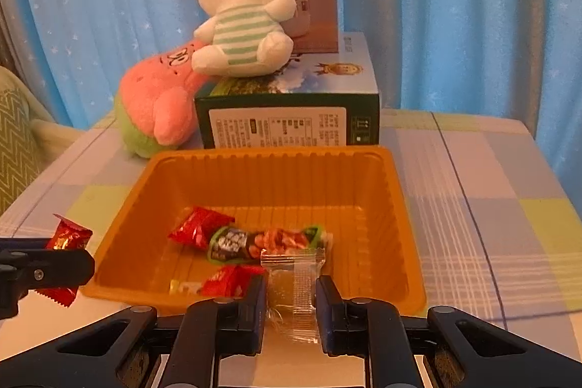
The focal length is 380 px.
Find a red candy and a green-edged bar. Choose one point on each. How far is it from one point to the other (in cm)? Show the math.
Red candy: at (198, 226), depth: about 37.0 cm
Green-edged bar: at (264, 241), depth: about 33.8 cm
Offset across the image: about 6.9 cm
Depth offset = 37.0 - 33.8 = 3.2 cm
Total distance = sqrt(offset across the image^2 + depth offset^2) = sqrt(6.9^2 + 3.2^2) = 7.6 cm
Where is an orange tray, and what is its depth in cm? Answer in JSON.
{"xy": [271, 168], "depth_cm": 41.1}
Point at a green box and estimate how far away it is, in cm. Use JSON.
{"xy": [286, 118], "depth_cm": 39.8}
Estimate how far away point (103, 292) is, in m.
0.264
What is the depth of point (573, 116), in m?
0.574
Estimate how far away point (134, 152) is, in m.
0.521
